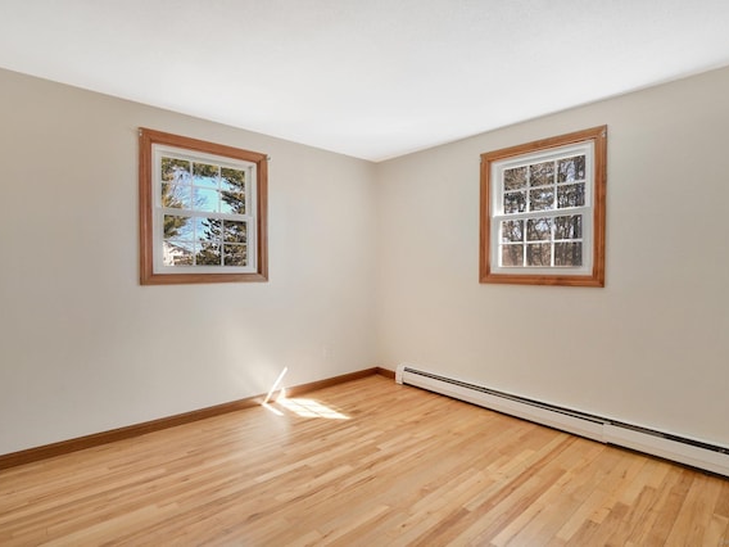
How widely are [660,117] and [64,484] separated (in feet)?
14.9

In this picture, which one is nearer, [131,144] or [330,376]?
[131,144]

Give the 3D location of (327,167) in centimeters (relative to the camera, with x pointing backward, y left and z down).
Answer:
(-427, 40, -118)

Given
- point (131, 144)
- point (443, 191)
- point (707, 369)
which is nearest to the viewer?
point (707, 369)

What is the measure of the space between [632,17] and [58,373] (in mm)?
4115

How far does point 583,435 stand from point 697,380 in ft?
2.83

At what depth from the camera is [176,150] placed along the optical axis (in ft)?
10.7

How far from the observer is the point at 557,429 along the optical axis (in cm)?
302

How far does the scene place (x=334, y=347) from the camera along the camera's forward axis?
14.2 ft

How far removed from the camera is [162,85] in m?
2.76

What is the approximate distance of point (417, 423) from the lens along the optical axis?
3.22 metres

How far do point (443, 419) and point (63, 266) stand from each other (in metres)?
3.14

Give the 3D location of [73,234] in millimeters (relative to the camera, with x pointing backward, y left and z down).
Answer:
(-2776, 2062, -278)

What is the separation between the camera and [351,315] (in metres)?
4.49

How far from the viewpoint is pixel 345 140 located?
393 centimetres

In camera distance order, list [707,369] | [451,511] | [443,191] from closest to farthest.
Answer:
[451,511], [707,369], [443,191]

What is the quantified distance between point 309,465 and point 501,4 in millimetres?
2865

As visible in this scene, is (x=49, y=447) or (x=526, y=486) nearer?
(x=526, y=486)

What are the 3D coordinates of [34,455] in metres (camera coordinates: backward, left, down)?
(-2.64, 2.22, 1.23)

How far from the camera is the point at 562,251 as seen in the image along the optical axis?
3.17 metres

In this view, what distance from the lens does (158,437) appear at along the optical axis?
301 cm

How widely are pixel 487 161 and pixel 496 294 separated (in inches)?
50.1

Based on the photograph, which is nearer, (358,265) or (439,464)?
(439,464)
